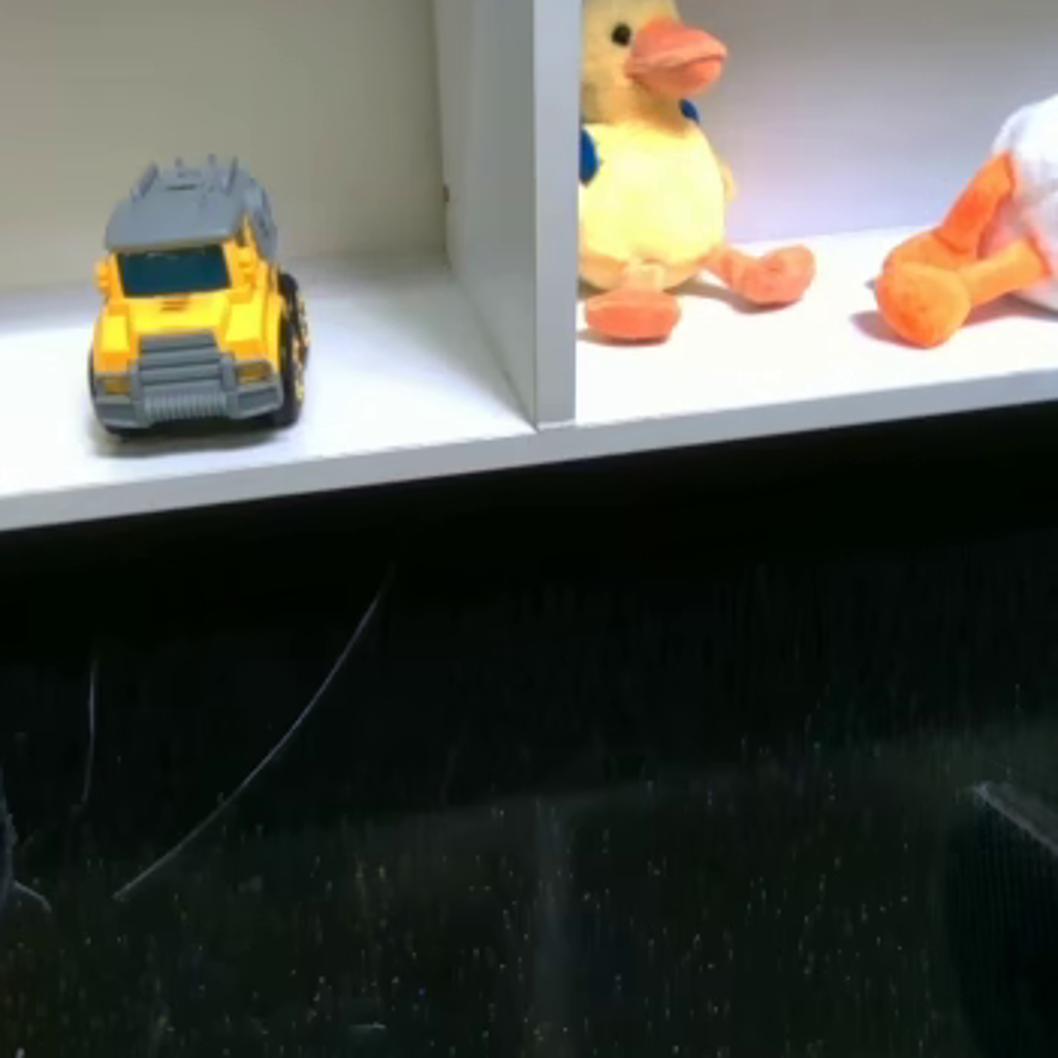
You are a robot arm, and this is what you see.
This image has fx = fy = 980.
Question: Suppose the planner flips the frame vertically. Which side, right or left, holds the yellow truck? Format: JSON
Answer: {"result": "left"}

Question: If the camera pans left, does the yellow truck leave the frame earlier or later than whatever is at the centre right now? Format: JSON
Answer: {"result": "later"}

